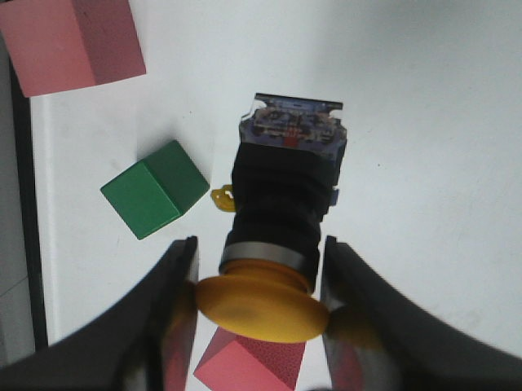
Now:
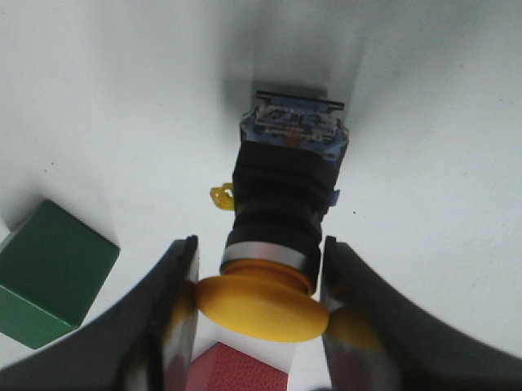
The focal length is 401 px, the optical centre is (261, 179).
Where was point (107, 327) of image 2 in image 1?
on the gripper
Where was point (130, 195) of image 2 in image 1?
hidden
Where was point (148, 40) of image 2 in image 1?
[285, 36]
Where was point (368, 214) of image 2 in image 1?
[389, 160]
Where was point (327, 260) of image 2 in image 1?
on the gripper
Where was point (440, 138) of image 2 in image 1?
[435, 106]
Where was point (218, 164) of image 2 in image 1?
hidden
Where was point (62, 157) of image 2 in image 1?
[209, 105]
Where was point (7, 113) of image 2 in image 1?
[189, 73]
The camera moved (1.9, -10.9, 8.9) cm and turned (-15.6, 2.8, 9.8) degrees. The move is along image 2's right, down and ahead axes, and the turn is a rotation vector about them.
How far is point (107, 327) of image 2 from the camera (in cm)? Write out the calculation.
Match in image 1: it moves with the camera, so can't triangulate
Estimated depth ~ 7.2 cm
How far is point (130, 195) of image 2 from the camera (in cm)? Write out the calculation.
Match in image 1: hidden, so can't triangulate
Estimated depth ~ 17.9 cm
